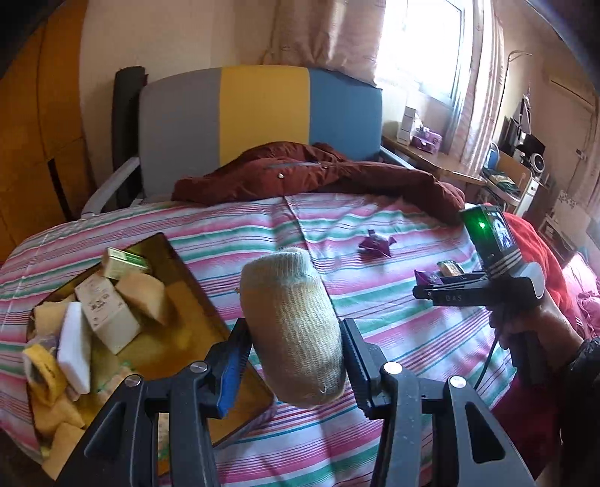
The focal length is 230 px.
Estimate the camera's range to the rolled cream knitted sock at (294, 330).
3.5 in
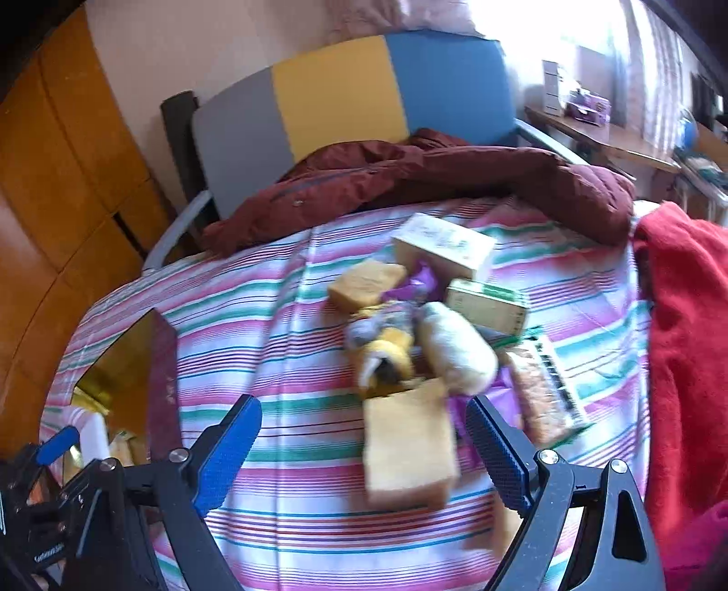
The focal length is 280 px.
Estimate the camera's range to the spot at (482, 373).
6.7 in
